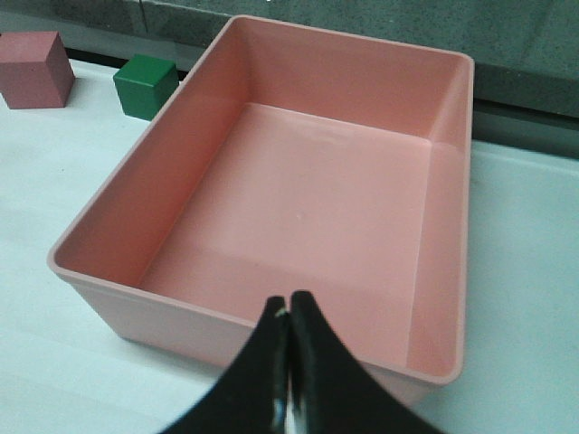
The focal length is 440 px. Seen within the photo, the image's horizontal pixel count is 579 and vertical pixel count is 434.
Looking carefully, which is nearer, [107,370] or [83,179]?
[107,370]

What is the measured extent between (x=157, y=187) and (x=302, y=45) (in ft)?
0.698

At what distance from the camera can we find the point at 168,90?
493mm

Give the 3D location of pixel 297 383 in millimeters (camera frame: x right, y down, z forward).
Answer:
(2, 36, 92)

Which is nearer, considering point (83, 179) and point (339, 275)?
point (339, 275)

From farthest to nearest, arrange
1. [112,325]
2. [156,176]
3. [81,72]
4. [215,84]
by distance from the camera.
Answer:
1. [81,72]
2. [215,84]
3. [156,176]
4. [112,325]

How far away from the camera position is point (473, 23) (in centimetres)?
48.0

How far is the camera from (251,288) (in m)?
0.365

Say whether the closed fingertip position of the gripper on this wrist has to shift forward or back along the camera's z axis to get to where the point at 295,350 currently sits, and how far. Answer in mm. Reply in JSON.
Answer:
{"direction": "back", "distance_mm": 27}

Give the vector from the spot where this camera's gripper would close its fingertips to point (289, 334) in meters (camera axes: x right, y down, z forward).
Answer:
(-0.002, -0.006, -0.025)

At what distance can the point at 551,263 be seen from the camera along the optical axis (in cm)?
40.0

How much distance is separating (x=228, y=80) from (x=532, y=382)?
1.235 ft

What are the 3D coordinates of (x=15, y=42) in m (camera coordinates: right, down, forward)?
(-0.290, -0.175, 0.481)

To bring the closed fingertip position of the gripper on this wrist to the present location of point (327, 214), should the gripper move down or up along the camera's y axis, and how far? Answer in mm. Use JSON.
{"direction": "up", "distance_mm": 24}

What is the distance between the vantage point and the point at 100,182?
17.33 inches

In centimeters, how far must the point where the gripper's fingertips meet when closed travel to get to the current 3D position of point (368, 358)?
12.8

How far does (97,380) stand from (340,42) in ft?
1.190

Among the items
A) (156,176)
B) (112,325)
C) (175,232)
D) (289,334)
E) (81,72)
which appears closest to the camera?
(289,334)

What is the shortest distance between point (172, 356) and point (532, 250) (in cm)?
32.4

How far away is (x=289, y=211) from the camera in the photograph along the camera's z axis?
420 millimetres

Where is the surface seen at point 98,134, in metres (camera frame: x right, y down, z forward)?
(-0.203, -0.078, 0.484)

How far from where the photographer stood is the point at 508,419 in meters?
0.313

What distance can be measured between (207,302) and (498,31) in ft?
1.324

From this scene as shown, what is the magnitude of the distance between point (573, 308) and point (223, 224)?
0.996 ft

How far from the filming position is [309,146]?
480 mm

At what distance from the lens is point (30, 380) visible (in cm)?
31.6
